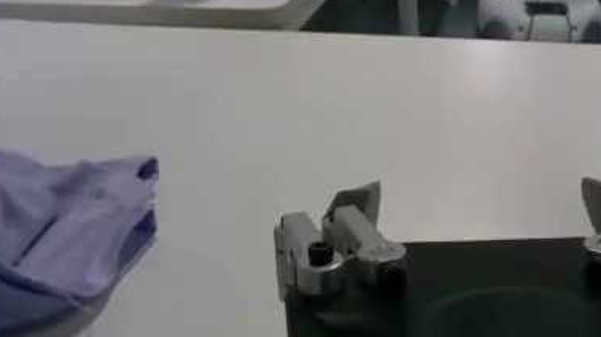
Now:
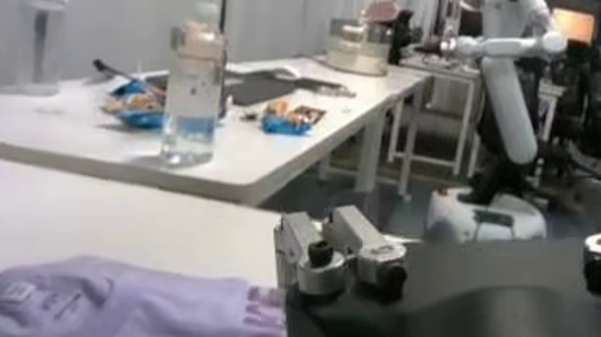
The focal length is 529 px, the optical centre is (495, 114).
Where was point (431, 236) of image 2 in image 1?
[485, 33]
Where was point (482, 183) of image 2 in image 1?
out of view
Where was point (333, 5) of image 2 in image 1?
out of view
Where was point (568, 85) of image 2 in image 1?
out of view
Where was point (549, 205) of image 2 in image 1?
out of view
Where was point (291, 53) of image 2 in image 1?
out of view
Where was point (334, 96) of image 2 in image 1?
out of view
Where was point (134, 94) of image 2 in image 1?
out of view
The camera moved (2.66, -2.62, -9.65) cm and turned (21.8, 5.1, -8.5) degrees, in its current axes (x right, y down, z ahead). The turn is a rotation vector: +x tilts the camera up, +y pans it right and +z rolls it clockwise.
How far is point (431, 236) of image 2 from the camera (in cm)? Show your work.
Same point in image 1: (485, 33)
Lens distortion: small
With the camera's turn undone = (485, 33) rotated by (-21.8, -5.1, 8.5) degrees = (434, 232)
Disparity in y = 232 - 236 = -4 px, too small to triangulate
Depth by eye ≈ 237.3 cm
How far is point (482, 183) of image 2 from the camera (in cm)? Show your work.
Same point in image 1: out of view, so can't triangulate
Depth by eye ≈ 254.6 cm
